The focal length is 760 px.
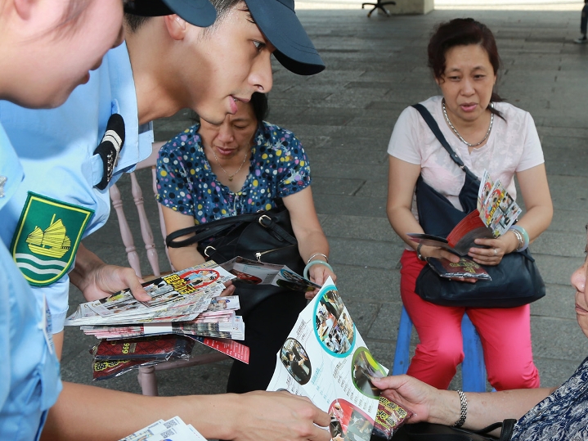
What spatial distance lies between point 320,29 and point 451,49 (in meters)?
11.9

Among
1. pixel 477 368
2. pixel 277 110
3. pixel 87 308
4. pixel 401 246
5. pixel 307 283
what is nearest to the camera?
pixel 87 308

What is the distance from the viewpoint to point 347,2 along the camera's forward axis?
64.7 feet

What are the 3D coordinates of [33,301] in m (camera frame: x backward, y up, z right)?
(-0.92, -0.10, -0.31)

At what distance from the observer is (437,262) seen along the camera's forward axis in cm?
274

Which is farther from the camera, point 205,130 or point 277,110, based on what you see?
point 277,110

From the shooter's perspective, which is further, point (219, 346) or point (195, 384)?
point (195, 384)

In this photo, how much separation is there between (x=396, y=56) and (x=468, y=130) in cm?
830

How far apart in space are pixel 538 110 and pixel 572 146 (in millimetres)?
1395

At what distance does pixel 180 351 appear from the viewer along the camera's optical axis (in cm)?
199

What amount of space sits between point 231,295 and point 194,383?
110cm

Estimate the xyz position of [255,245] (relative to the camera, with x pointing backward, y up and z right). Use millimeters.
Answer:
(-2771, -89, -139)

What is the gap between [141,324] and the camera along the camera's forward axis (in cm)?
195

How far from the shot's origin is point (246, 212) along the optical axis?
2864 mm

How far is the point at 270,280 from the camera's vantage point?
2.51m

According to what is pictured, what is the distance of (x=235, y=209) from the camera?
286 centimetres

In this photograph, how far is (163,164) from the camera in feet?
9.28

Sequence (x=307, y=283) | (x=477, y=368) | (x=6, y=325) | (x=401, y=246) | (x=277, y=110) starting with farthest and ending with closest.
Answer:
(x=277, y=110)
(x=401, y=246)
(x=477, y=368)
(x=307, y=283)
(x=6, y=325)

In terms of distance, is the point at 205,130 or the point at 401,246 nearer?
the point at 205,130

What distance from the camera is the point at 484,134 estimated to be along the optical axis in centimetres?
309

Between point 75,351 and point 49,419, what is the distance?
225cm

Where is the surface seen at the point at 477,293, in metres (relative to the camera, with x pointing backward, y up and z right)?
(-2.69, -0.26, 0.65)

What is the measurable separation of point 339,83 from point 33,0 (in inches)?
343
